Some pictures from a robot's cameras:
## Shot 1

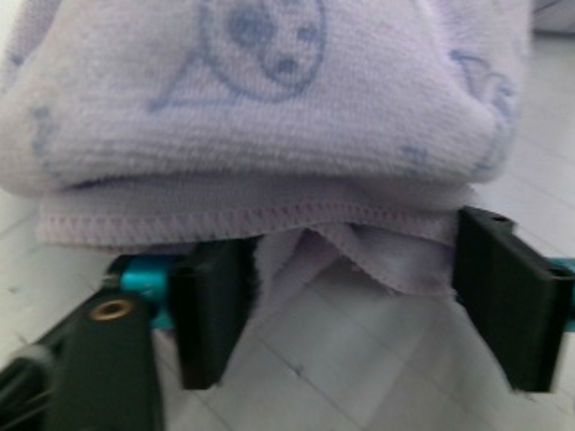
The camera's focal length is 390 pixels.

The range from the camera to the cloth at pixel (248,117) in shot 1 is 0.065 m.
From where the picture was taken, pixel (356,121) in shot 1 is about 0.067 m away.
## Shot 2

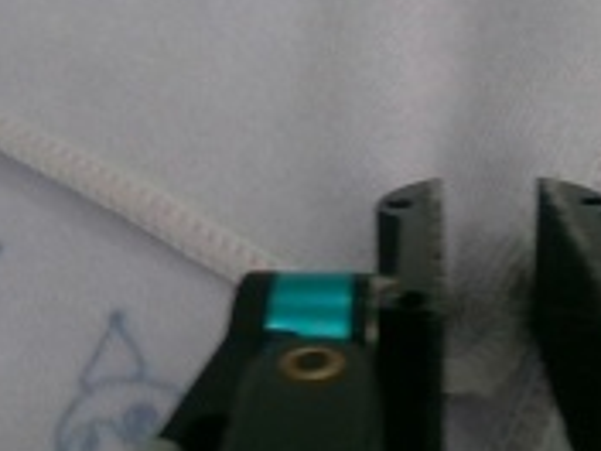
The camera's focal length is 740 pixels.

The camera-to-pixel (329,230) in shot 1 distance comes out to 0.087 m.
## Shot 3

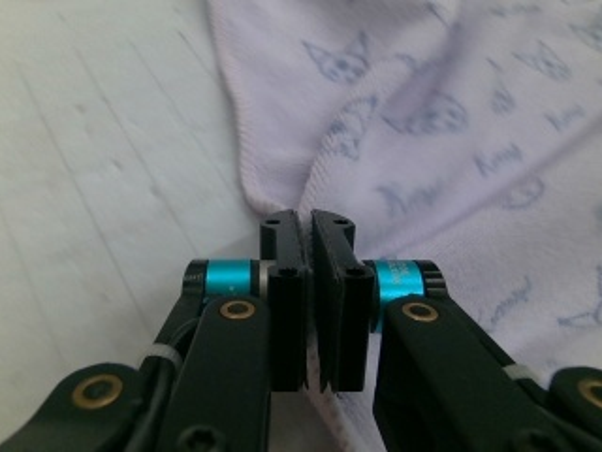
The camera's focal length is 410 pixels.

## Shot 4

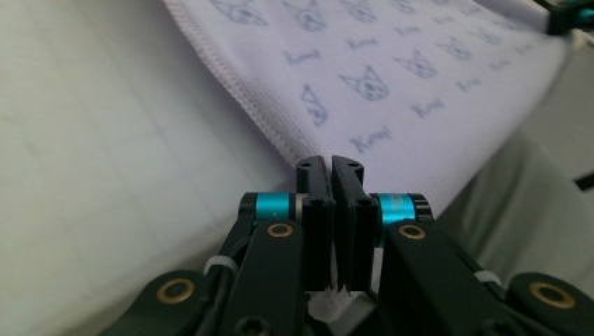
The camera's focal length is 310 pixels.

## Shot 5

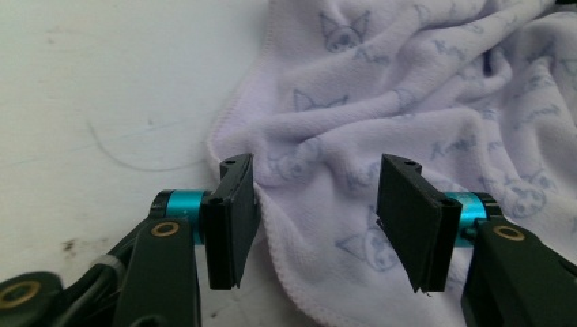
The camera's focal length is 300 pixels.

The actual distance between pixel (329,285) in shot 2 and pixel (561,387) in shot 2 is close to 0.029 m.
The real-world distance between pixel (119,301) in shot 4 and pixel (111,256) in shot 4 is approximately 0.017 m.
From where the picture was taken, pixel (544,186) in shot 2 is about 0.093 m away.
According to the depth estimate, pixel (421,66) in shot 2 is 0.128 m from the camera.
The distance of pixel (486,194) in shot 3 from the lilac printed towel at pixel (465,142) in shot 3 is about 0.027 m.
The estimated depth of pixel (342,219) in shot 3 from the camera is 0.096 m.
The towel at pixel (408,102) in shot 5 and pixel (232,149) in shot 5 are 0.090 m apart.
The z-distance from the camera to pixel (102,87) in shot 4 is 0.150 m.
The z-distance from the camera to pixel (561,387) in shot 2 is 0.082 m.
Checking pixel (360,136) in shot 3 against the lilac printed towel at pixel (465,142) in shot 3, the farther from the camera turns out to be the lilac printed towel at pixel (465,142) in shot 3.
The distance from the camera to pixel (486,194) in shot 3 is 0.144 m.
